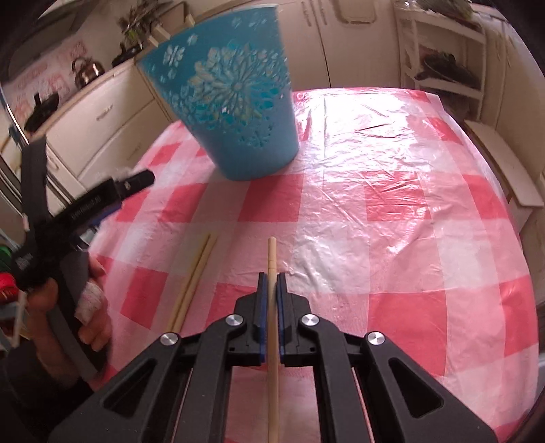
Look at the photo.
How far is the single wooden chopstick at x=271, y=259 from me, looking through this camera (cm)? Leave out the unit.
13.8
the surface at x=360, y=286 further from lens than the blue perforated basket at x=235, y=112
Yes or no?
no
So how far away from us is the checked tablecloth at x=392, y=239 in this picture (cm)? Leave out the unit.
13.3
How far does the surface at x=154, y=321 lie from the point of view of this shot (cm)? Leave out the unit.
14.7
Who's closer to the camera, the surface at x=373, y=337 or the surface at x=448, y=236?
surface at x=373, y=337
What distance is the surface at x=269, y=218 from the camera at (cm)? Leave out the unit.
17.7
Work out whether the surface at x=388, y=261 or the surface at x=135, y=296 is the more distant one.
surface at x=135, y=296
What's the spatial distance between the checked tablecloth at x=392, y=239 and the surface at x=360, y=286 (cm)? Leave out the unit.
4.3
